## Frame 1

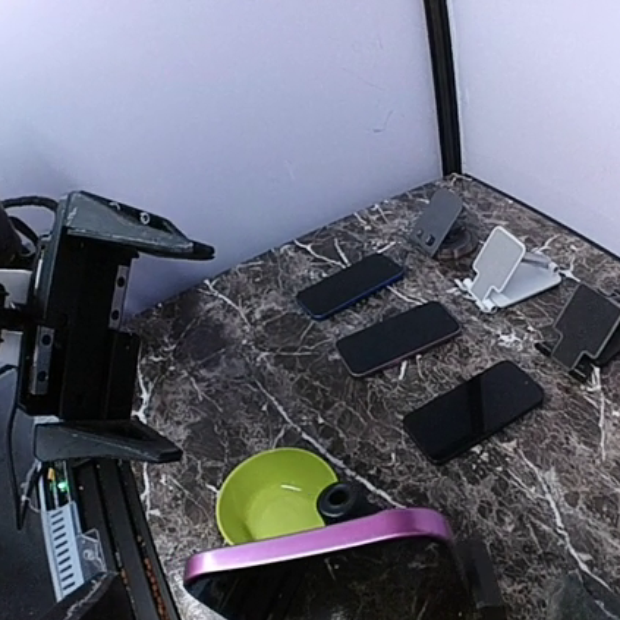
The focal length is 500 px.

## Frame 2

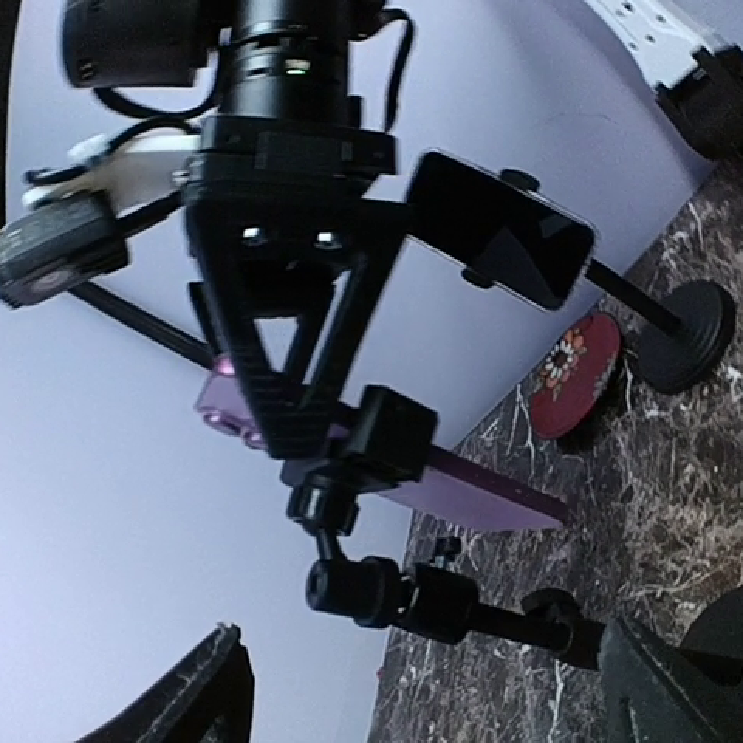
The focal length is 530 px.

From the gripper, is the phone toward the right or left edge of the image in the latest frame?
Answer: right
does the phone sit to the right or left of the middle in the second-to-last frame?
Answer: right
